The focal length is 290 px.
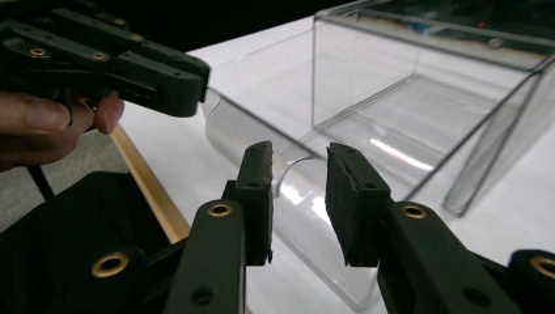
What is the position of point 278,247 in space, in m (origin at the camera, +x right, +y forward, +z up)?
(0.001, 0.206, -0.066)

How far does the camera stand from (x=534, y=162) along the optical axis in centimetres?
26.1

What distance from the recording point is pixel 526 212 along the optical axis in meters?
0.221

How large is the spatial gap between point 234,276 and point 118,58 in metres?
0.137

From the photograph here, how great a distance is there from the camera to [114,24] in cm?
17.5

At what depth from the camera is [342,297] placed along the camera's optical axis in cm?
17.5

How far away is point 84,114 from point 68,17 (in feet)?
0.191

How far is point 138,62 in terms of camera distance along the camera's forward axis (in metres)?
0.142

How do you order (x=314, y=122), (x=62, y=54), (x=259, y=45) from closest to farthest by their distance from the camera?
(x=62, y=54)
(x=314, y=122)
(x=259, y=45)

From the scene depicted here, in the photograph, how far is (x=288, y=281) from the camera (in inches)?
7.41

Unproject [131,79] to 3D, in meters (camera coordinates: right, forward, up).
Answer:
(-0.074, 0.144, 0.039)

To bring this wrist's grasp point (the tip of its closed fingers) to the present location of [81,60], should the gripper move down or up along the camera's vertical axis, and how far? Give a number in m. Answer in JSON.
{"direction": "up", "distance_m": 0.052}

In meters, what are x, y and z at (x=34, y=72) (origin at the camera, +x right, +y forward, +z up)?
(-0.109, 0.127, 0.038)

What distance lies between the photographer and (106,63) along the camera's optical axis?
13.7 cm

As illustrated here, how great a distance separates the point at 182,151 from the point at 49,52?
175mm

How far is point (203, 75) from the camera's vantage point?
162 millimetres

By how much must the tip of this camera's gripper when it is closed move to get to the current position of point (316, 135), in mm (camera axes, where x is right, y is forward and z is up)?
(33, 192, 29)

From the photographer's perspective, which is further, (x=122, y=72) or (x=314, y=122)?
(x=314, y=122)

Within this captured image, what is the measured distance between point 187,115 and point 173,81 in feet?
0.068

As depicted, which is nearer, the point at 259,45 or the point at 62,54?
the point at 62,54

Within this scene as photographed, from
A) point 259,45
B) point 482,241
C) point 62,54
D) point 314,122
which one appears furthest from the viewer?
point 259,45

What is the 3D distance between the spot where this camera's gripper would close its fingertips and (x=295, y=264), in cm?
10.9

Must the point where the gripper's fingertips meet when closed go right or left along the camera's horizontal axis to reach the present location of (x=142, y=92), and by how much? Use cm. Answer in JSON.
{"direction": "left", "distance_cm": 7.8}

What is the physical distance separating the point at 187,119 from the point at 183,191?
121mm

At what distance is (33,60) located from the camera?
124 mm

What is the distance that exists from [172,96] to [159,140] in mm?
186
